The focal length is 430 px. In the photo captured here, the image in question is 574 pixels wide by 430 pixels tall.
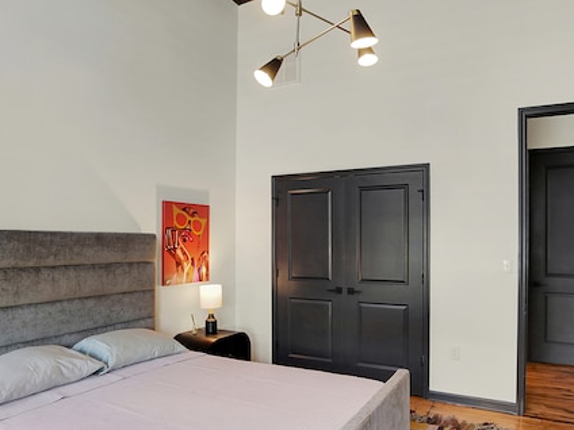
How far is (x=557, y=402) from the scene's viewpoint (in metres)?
3.42

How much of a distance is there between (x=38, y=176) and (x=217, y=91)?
206 centimetres

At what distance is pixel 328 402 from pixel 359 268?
2001 mm

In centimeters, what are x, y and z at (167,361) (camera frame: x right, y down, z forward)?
(-80, 100, 292)

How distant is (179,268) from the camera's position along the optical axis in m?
3.88

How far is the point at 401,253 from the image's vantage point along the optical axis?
12.5ft

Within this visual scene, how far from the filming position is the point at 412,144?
3.80 meters

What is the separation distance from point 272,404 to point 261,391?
213 mm

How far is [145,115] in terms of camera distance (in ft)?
12.0

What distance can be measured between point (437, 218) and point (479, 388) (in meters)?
1.45

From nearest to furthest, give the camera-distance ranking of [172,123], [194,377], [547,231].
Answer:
[194,377], [172,123], [547,231]

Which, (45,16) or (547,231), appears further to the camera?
(547,231)

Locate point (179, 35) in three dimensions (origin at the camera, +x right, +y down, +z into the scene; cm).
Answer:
(-94, -158, 403)

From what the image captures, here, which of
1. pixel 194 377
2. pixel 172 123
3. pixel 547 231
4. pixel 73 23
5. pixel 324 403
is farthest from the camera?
pixel 547 231

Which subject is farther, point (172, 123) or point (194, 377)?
point (172, 123)

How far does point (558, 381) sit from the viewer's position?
3.92 m

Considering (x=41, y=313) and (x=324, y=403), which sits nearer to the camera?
(x=324, y=403)

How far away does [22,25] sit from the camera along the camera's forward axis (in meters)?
2.84

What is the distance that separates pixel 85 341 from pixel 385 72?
3225 millimetres

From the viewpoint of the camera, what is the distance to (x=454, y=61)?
3.66m

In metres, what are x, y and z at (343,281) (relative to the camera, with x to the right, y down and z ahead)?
(0.54, 0.64, 4.08)

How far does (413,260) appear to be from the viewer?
147 inches

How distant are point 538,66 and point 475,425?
2.75 metres
